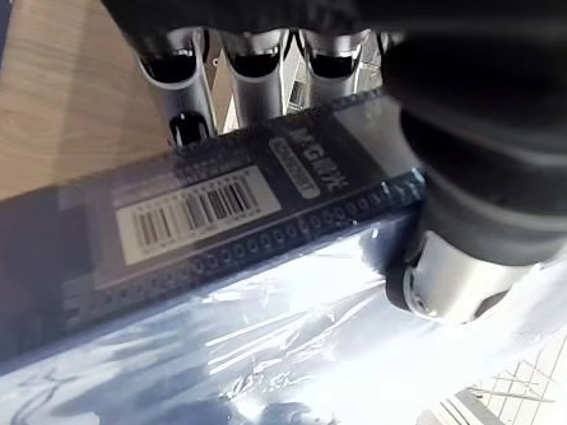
The folder located at (210, 294) appears at a camera distance of 3.1 in.
The distance between the lens and pixel (386, 367) is 5.3 in.
From the lens, pixel (201, 213) is about 3.6 in away.
Depth comparison of pixel (56, 178) and pixel (254, 210): the farther is pixel (56, 178).
